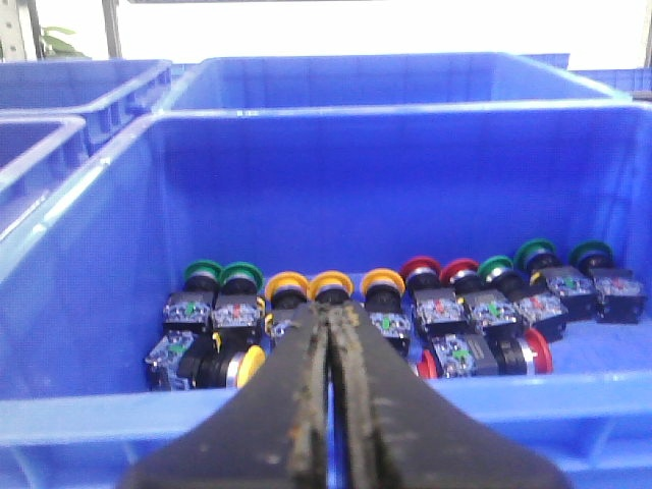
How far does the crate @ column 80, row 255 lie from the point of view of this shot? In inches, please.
around 10.4 inches

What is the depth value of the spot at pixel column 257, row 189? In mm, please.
around 432 millimeters

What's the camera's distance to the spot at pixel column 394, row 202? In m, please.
around 0.446 meters

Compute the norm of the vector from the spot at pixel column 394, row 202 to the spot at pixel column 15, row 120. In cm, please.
around 31.8 centimeters

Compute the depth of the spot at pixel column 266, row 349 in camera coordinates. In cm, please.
around 38.6 centimeters

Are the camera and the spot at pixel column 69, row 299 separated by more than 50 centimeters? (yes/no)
no

